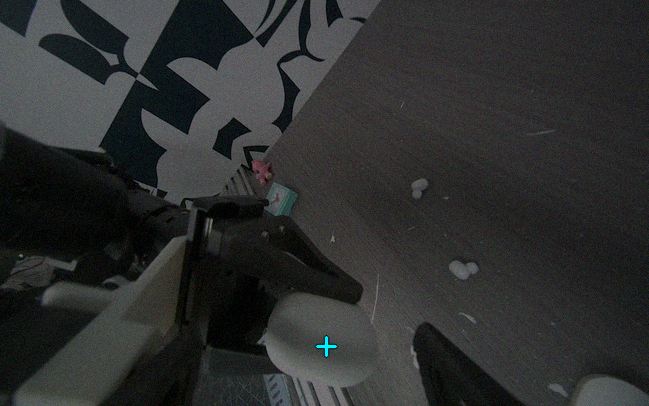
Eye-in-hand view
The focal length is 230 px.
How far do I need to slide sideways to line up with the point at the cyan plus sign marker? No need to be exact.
Relative to the jaws, the side-to-side position of the point at the cyan plus sign marker is 1 centimeter to the right.
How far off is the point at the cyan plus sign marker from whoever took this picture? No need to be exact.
From where the picture was taken, the point at the cyan plus sign marker is about 11 centimeters away.
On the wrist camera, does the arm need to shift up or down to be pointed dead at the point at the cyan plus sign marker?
Pointing the TCP at the point at the cyan plus sign marker means moving it in the image down.
